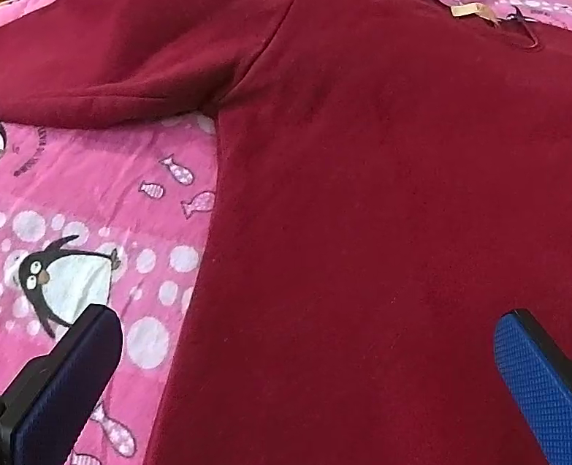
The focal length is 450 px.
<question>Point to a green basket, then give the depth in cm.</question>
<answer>not in frame</answer>
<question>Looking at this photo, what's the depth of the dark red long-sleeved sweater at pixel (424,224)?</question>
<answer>21.0 centimeters</answer>
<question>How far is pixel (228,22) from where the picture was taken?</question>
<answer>24.2 centimeters</answer>
